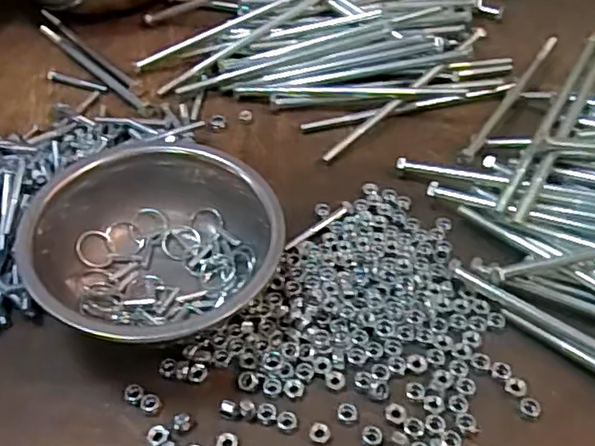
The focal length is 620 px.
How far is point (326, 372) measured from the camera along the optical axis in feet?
1.38

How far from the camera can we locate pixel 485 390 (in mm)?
413

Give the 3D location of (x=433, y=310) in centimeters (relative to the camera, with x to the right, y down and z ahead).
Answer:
(9.6, 6.3, 45.2)

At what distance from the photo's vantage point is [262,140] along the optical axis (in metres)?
0.60

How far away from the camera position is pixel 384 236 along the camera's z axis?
1.649 ft

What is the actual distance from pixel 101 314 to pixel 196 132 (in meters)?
0.24

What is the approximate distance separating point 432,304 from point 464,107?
25.0 cm

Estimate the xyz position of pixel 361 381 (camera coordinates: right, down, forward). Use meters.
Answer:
(0.042, 0.106, 0.415)

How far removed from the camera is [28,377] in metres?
0.42

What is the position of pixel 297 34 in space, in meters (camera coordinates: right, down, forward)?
(-0.002, -0.203, 0.671)

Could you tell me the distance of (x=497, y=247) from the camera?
0.50 meters

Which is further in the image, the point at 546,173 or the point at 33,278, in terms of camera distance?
the point at 546,173

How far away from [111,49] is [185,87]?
12.6cm

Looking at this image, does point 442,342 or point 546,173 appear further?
point 546,173

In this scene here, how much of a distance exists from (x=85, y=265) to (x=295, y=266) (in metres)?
0.16

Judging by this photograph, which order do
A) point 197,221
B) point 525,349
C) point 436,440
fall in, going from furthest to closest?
1. point 197,221
2. point 525,349
3. point 436,440

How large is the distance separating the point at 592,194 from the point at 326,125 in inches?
9.54

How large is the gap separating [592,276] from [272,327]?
0.764 feet

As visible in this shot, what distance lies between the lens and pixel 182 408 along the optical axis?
1.328ft

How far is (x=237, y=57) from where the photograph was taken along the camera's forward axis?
2.180 feet

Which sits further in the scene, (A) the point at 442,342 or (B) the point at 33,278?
(A) the point at 442,342

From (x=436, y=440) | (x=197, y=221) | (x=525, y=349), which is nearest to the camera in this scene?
(x=436, y=440)

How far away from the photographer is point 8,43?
73.2 cm
